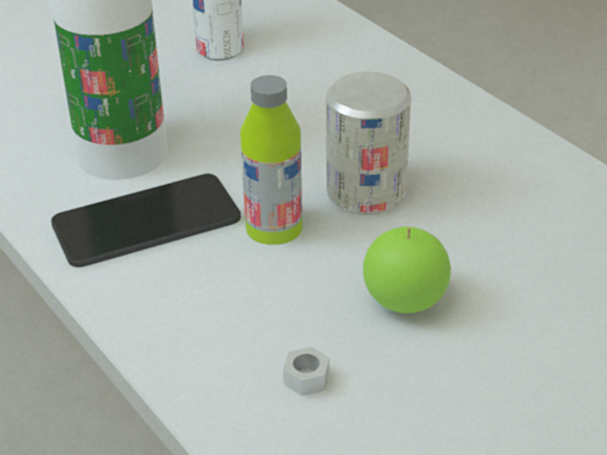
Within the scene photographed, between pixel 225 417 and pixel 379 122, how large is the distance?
28.9 cm

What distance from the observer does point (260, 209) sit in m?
0.99

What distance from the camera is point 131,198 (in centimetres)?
105.1

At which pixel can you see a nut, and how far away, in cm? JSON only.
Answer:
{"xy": [304, 379], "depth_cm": 85.8}

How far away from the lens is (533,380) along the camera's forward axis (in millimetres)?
877

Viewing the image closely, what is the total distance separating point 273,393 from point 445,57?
1.69 metres

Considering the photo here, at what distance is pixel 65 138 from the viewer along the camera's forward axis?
1.14 meters

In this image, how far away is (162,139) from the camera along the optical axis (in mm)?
1099

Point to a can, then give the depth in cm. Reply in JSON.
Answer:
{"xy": [367, 141], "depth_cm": 98.7}

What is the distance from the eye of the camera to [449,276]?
916mm

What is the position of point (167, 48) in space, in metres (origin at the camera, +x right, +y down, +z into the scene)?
(-0.151, -0.199, 1.281)

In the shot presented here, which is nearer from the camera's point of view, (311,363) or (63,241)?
(311,363)

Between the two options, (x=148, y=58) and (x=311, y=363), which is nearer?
(x=311, y=363)

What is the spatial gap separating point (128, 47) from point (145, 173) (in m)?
0.14

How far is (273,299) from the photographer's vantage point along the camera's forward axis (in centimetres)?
95.4

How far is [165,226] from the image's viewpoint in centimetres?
101.9

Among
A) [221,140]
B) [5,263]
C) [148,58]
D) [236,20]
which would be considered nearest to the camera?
[148,58]

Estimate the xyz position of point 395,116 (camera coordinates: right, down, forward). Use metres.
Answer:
(0.078, -0.095, 0.979)

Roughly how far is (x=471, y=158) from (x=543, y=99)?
1.27 metres
